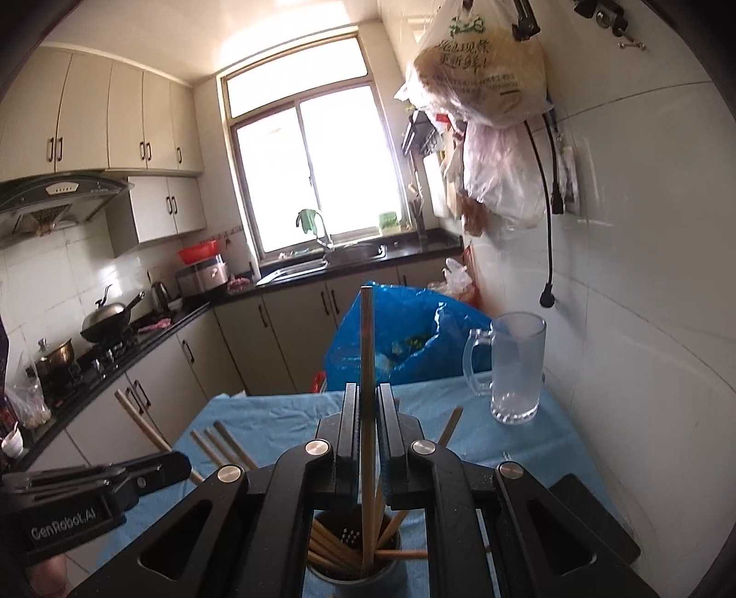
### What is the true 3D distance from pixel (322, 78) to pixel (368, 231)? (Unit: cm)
About 127.4 centimetres

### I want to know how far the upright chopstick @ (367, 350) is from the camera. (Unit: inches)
About 4.6 inches

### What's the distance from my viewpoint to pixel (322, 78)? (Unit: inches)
About 59.5 inches

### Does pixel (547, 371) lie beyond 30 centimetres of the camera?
Yes

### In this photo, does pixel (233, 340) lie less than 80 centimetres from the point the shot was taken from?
No

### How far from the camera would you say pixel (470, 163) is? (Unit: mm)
About 493 millimetres

